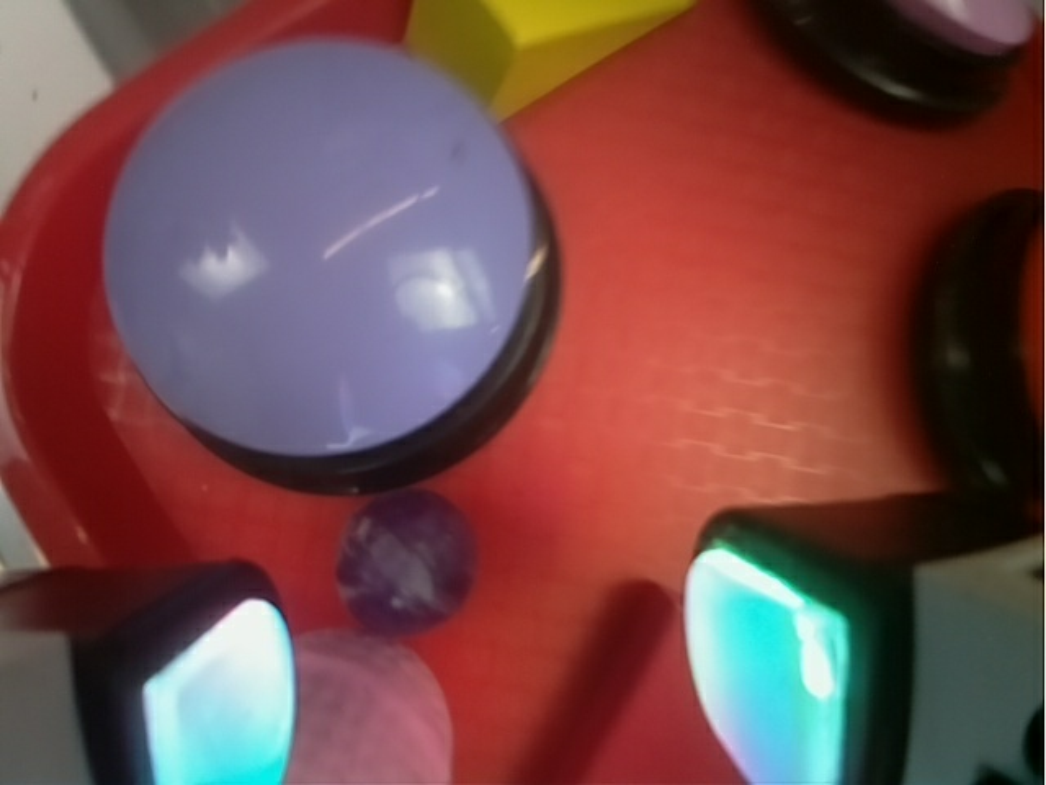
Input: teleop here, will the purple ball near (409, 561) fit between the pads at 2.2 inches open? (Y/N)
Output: Y
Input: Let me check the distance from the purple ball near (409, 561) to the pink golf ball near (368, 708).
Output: Roughly 0.9 inches in a straight line.
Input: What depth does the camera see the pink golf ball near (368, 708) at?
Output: About 3.2 inches.
